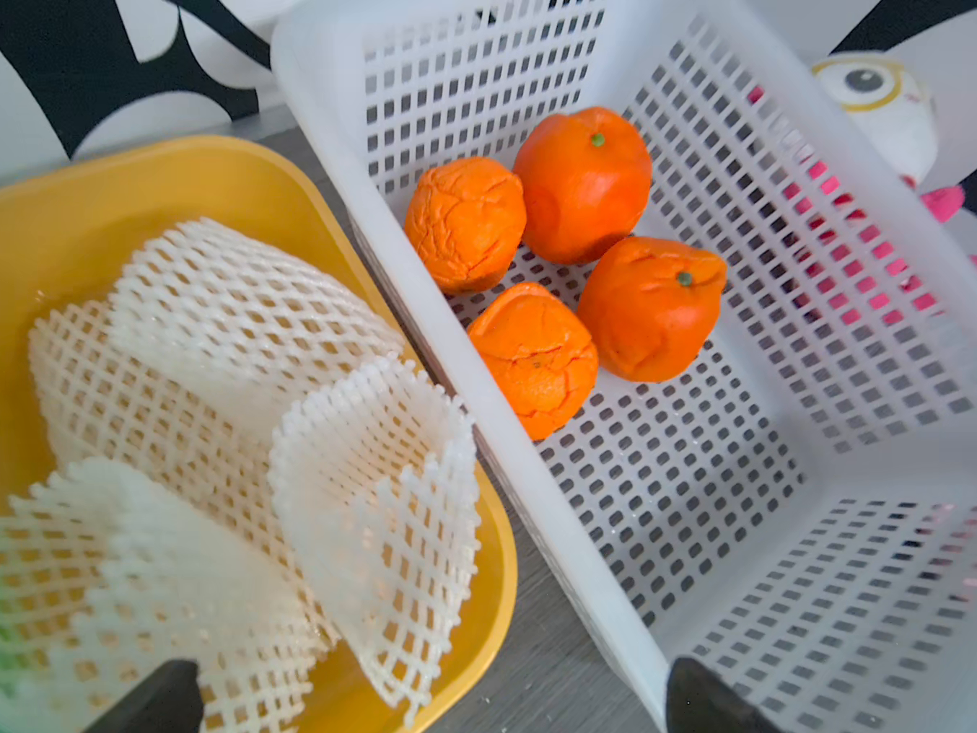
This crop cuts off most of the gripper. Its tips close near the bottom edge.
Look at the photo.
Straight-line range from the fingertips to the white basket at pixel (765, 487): 290 mm.
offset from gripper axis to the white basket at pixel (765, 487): Right by 211 mm; down by 81 mm.
